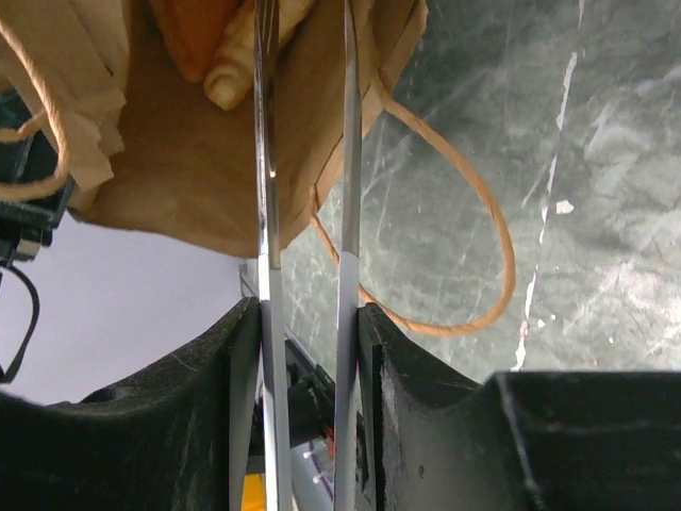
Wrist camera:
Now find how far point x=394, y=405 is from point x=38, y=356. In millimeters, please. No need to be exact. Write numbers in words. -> Seven hundred thirteen millimetres.
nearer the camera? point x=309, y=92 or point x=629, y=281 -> Point x=629, y=281.
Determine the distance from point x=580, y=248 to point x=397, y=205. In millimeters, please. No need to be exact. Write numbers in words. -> One hundred thirty-nine millimetres.
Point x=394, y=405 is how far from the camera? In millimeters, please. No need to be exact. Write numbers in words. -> Seventy-three millimetres.
